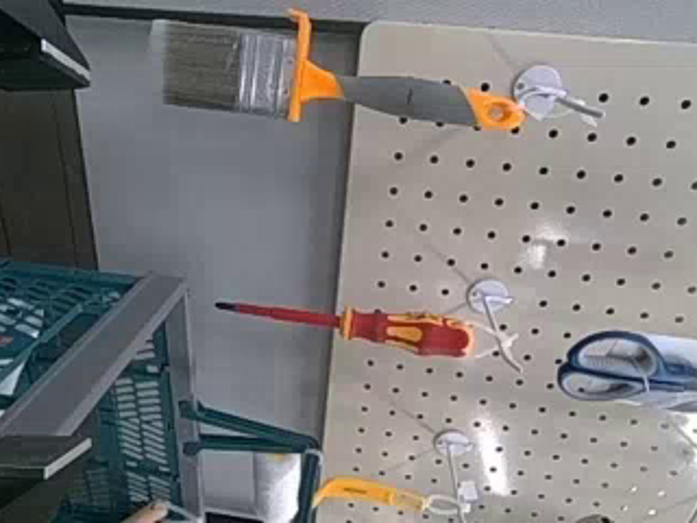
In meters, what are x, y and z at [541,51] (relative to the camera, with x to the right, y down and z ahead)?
(0.140, -0.154, 0.353)

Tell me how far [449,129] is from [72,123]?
0.341 metres

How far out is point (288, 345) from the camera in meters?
0.510

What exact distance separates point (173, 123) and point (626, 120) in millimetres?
374

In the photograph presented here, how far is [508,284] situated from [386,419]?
19.0cm

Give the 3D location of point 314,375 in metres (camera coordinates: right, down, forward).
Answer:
(-0.038, 0.127, 0.520)

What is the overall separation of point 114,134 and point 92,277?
16.2 cm

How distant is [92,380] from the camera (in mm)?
239

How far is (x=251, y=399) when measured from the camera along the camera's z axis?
1.779 ft

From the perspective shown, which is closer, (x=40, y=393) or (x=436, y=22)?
(x=40, y=393)

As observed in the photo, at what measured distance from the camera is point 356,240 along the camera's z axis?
1.385 feet

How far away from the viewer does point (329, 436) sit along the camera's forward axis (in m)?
0.512

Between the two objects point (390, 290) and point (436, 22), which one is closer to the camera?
point (436, 22)

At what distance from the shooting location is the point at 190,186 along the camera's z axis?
448mm

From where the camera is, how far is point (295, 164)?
16.96 inches

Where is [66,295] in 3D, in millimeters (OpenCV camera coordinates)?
(-204, 24, 328)

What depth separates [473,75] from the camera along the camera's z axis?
1.189 feet

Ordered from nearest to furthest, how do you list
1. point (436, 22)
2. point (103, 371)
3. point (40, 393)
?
1. point (40, 393)
2. point (103, 371)
3. point (436, 22)

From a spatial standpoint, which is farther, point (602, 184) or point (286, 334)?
point (286, 334)

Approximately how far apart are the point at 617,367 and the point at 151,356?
358 millimetres

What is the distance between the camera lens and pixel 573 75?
35.8cm

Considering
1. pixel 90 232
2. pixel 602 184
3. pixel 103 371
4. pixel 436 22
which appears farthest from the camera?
pixel 90 232

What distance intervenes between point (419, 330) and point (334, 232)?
13.9 cm
